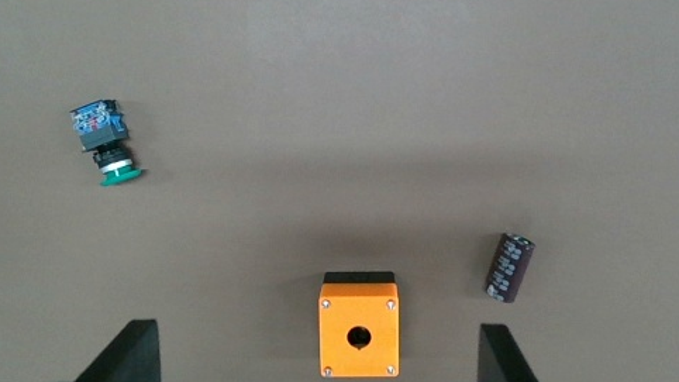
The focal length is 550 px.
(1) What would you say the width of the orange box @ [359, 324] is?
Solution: 75 millimetres
